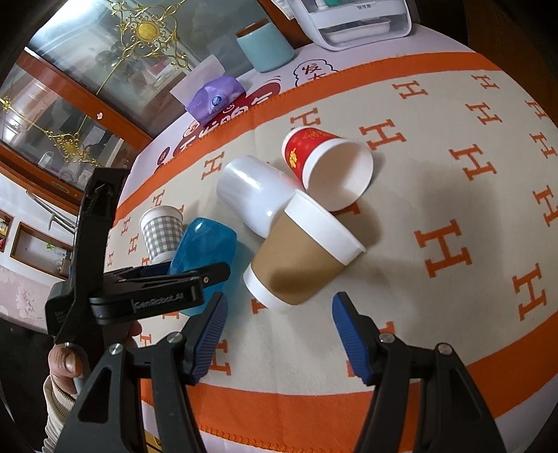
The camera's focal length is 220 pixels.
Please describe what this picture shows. A hand-held black gripper reaches toward several cups lying on a cream and orange patterned surface, with more items in the background.
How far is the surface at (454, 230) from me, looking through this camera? Looks like 0.143 m.
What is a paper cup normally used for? It is normally used for holding drinks.
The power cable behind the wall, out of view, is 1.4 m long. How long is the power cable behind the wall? 1.4 m
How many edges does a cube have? A cube has 12 edges.
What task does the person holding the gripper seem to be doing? Handling or arranging cups
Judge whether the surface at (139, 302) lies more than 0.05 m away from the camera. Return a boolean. True
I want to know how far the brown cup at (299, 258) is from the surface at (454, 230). Straight line: 0.144 m.
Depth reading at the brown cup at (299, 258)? The brown cup at (299, 258) sits about 0.147 m away.
